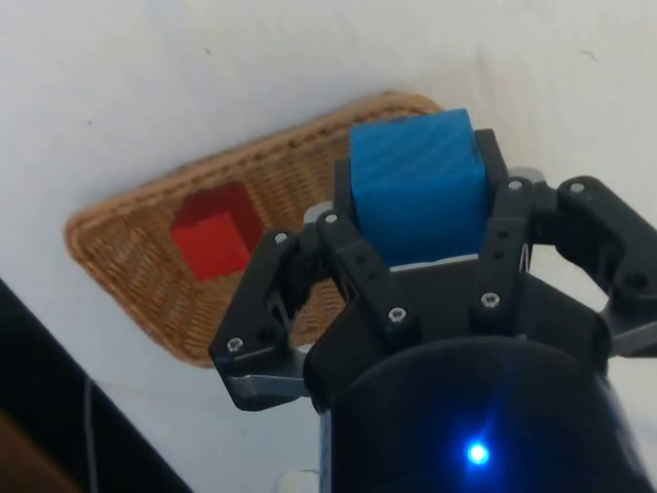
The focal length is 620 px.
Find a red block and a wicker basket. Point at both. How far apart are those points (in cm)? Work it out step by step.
Red block: at (218, 228), depth ≈ 44.7 cm
Wicker basket: at (119, 238), depth ≈ 50.2 cm
Difference across the image ≈ 8.9 cm
Depth difference = 50.2 - 44.7 = 5.5 cm
Straight-line distance = √(difference across the image² + depth difference²) = √(8.9² + 5.5²) = 10.5 cm
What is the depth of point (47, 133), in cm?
48.6
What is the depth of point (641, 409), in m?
0.65
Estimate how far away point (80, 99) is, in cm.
46.5
